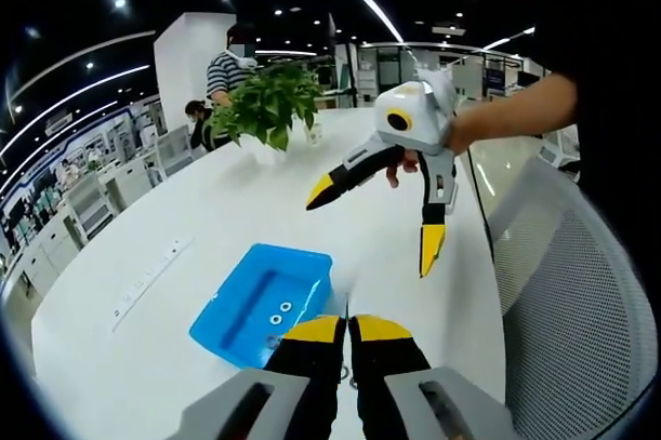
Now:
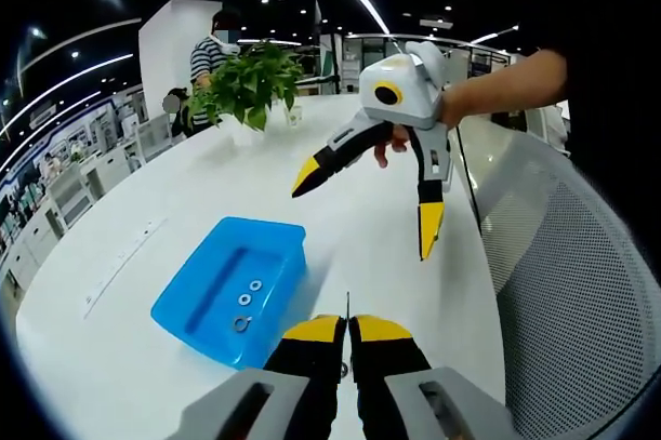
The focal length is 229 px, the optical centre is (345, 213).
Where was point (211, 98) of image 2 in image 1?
[232, 118]
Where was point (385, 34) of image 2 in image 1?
[399, 42]
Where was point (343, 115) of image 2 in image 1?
[360, 130]
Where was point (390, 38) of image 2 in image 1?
[404, 46]
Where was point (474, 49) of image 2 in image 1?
[487, 54]
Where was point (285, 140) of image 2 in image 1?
[305, 158]
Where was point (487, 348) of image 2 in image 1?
[490, 363]
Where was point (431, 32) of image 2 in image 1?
[444, 40]
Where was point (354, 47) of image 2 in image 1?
[369, 55]
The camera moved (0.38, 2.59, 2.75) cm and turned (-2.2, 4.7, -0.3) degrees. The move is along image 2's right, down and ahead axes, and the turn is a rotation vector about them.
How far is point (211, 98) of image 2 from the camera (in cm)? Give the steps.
Same point in image 1: (232, 118)
Lens distortion: too large to triangulate
Depth by eye ≈ 53.0 cm
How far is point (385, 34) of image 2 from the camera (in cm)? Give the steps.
Same point in image 1: (399, 42)
Lens distortion: too large to triangulate
Depth by eye ≈ 471.1 cm
